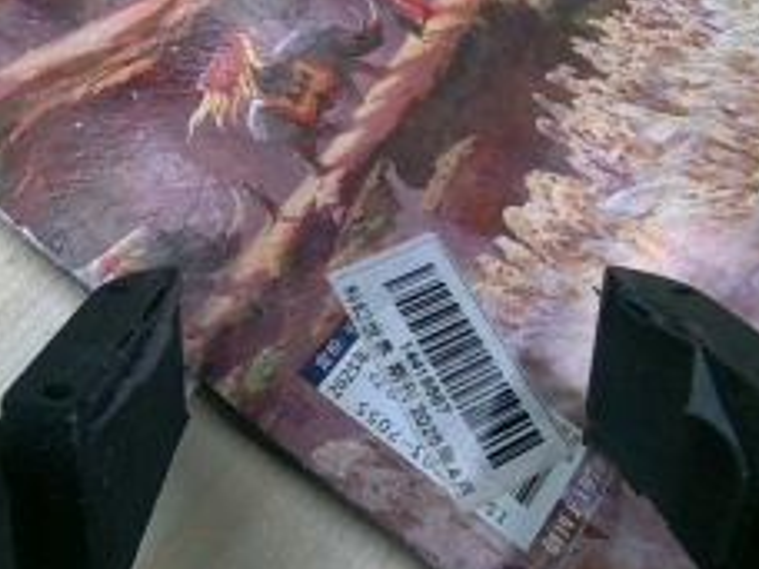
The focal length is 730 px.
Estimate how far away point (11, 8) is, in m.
0.13
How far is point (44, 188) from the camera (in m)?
0.12
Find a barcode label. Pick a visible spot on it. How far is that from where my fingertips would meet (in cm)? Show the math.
Where the fingertips would meet: pixel (390, 334), depth ≈ 11.4 cm
Barcode label: pixel (447, 377), depth ≈ 11.2 cm
Forward = object depth - fingertip depth = 11.2 - 11.4 = -0.2 cm
Right of the fingertips ≈ 0.9 cm
Down from the fingertips ≈ 0.7 cm
Straight-line distance = √(forward² + right² + down²) = √((-0.2)² + 0.9² + 0.7²) = 1.2 cm
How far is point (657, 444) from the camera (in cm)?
8.1
